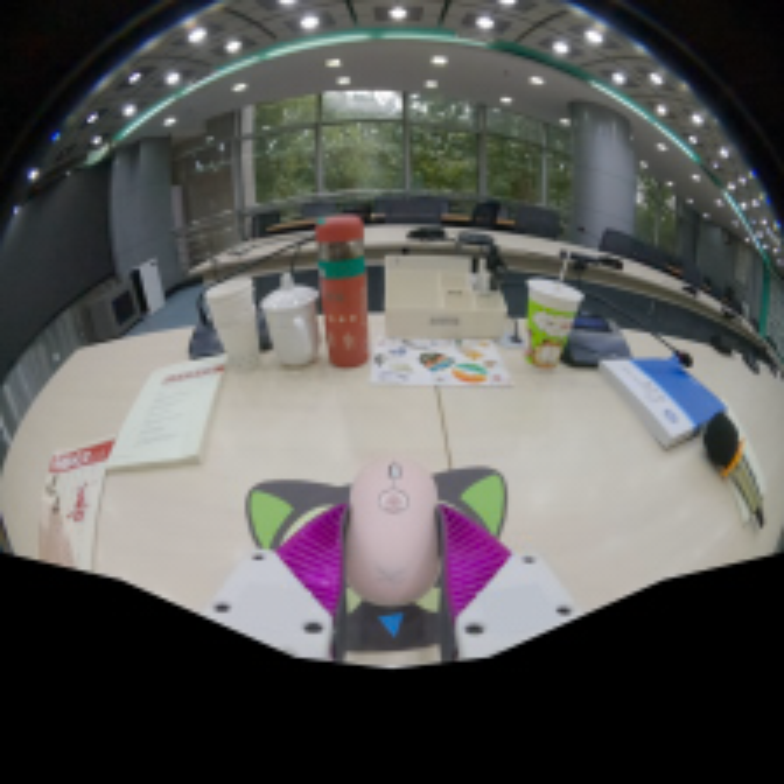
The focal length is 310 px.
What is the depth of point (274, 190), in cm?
384.5
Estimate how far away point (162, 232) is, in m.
3.210
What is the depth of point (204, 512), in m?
0.252
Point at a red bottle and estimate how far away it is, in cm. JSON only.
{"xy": [341, 239], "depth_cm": 35.7}
